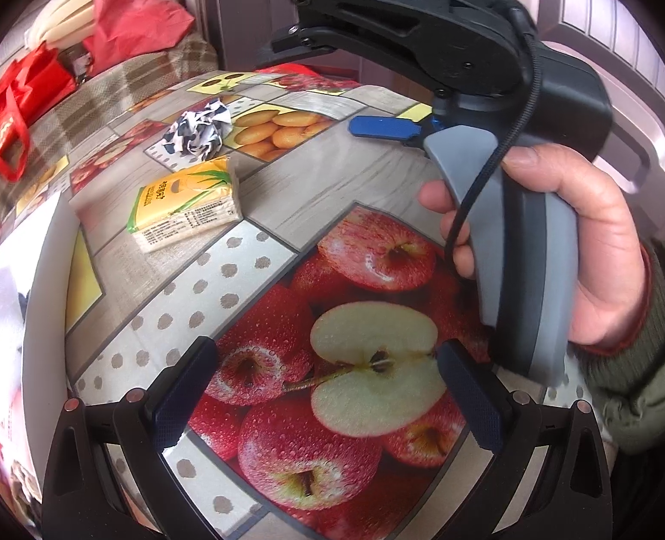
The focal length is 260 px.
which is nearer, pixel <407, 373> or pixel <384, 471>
Pixel <384, 471>.

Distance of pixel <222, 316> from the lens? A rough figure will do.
12 cm.

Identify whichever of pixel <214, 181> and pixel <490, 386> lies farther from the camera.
Pixel <214, 181>.

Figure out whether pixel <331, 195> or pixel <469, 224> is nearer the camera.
Pixel <469, 224>.

